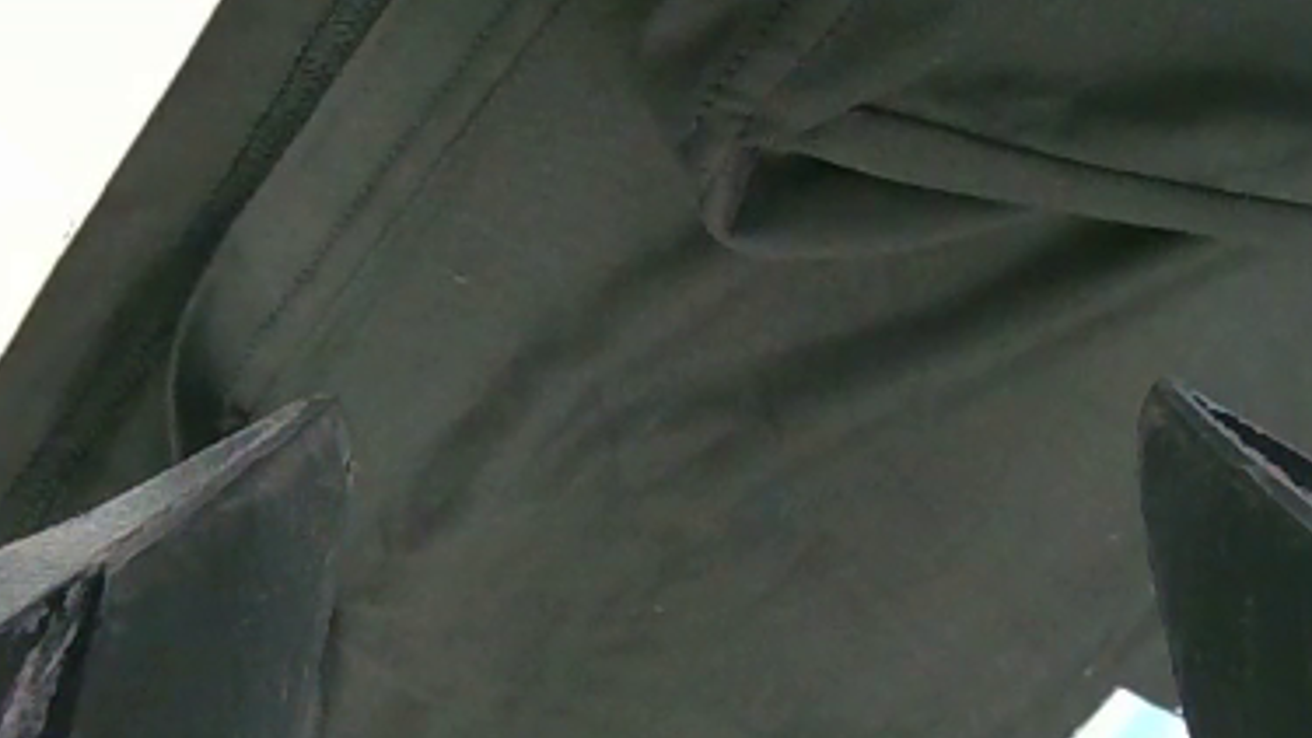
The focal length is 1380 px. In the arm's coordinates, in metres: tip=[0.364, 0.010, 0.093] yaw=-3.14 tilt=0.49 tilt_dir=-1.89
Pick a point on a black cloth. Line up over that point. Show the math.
Black cloth: pixel (729, 106)
Going straight down, the gripper lands at: (660, 173)
Gap right in the picture ≈ 0.005 m
Gap up in the picture ≈ 0.024 m
Picture right, in the arm's axes = (cos(yaw), sin(yaw)) = (cos(-3.14), sin(-3.14)) = (-1.000, -0.002)
Picture up, in the arm's axes = (-sin(yaw), cos(yaw)) = (0.002, -1.000)
Move = gap right · picture right + gap up · picture up = 0.005 · (-1.000, -0.002) + 0.024 · (0.002, -1.000) = (-0.005, -0.024) m
Target = tip + move = (0.364, 0.010) + (-0.005, -0.024) = (0.359, -0.014) m
Distance to move = √((-0.005)² + (-0.024)²) = 0.025 m
Lined up before moving (within 0.02 m)? 0.025 ≥ 0.02, so no
